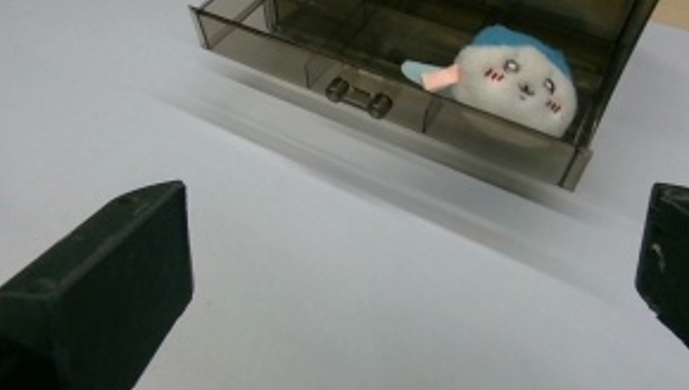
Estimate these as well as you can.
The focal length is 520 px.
**I need to know which of the open drawer at (388, 98) and the surface at (117, 20) is farther from the camera.**
surface at (117, 20)

**Check which of the plush toy at (511, 79) and the surface at (122, 146) is farther from the camera.**
surface at (122, 146)

**What margin of depth does the surface at (359, 181) have over the surface at (550, 355), in centimetres?**
6.3

**Estimate the distance between the camera and the surface at (554, 189). In centimetres, please.**
28.3

**Camera-to-surface at (196, 208) range, in centimetres?**
28.0

**Need depth of the surface at (538, 198) from the camera. In centimetres, please.**
28.0

